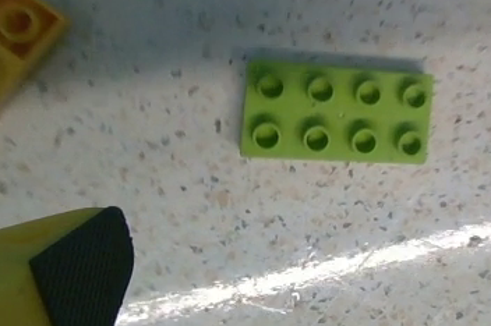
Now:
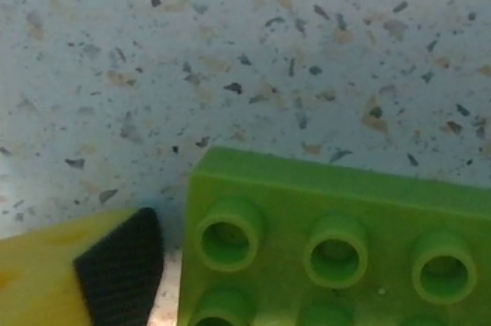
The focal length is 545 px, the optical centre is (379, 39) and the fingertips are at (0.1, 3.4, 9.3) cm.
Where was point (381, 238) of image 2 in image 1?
[340, 82]
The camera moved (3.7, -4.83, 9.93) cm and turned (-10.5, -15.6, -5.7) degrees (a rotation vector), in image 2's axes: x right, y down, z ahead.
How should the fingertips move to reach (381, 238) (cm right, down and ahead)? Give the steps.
Same point in image 1: (340, 82)
Lens distortion: small
Corrected for the turn = (340, 82) rotated by (10.5, 15.6, 5.7) degrees = (491, -15)
Disparity in y = -15 - 238 = -253 px
Pixels from centre = -15 - 39 = -54 px
Depth = (focal length * move down - pixels from centre * move ahead) / disparity = (545 * (-4.83) - (-54) * 9.93) / (-253) = (-2632.35 - (-536.22)) / (-253) = -2096.13 / (-253) = 8.3 cm
Right of the camera = (x - centre x) * depth / focal length = (381 - 379) * 8.3 / 545 = 0.0 cm
Down from the camera = (y - centre y) * depth / focal length = (238 - 39) * 8.3 / 545 = 3.0 cm
From the fingertips = (right, down, depth) - fingertips = (0.0, 3.0, 8.3) - (0.1, 3.4, 9.3) = (-0.1, -0.4, -1.0) cm
Would the fingertips close on that exact spot? yes
